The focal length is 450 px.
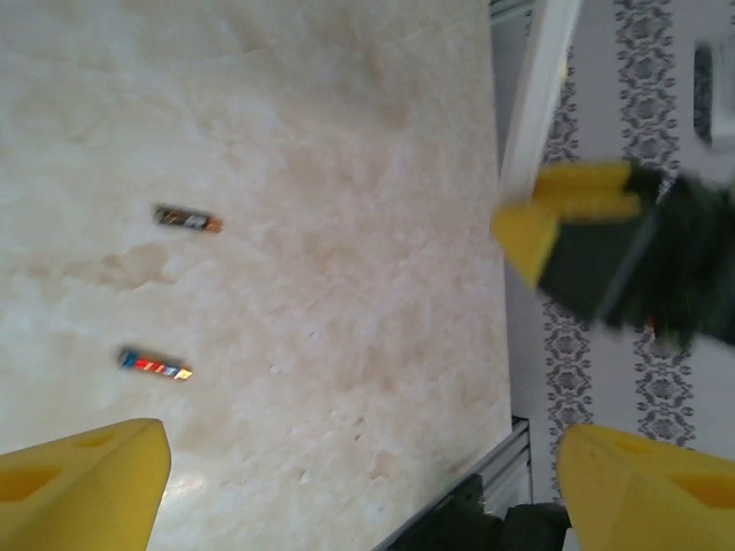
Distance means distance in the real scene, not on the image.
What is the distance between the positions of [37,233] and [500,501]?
2.253 feet

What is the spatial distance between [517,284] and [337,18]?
533 millimetres

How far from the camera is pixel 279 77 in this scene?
366mm

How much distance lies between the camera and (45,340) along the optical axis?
23.1 centimetres

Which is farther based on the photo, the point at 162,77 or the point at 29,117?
the point at 162,77

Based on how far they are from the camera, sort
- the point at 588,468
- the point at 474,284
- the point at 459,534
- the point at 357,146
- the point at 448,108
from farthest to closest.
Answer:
the point at 474,284, the point at 448,108, the point at 459,534, the point at 357,146, the point at 588,468

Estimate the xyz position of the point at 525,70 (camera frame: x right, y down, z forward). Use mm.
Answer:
(71, -89, 191)

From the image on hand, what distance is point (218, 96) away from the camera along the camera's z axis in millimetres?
320

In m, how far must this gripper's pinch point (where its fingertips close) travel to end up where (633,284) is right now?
0.16

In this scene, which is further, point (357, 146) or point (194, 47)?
point (357, 146)

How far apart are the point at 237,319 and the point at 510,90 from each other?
0.69m

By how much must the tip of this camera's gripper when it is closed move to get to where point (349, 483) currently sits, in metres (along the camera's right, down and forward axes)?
(-0.010, 0.153, 0.319)

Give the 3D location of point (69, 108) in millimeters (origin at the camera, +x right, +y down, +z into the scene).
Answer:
(-159, -93, 244)

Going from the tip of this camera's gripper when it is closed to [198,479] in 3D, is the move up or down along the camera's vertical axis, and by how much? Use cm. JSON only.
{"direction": "down", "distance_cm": 9.7}

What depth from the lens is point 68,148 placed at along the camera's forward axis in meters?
0.24

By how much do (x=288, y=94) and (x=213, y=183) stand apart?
0.372 feet

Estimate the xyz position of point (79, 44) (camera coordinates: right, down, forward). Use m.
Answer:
(-0.156, -0.131, 0.250)

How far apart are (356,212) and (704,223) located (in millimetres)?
299

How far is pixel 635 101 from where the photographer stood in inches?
26.51

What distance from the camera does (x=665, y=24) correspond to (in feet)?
2.12

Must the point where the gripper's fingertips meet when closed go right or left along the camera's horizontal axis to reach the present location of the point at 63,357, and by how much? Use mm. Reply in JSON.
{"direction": "left", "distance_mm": 158}

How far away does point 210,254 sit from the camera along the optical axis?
12.20 inches

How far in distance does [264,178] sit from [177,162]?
0.07 meters

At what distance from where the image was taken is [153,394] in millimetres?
274

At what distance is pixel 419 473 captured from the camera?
1.659ft

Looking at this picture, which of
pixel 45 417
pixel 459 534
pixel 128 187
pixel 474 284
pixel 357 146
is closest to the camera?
pixel 45 417

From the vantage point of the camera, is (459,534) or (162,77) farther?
(459,534)
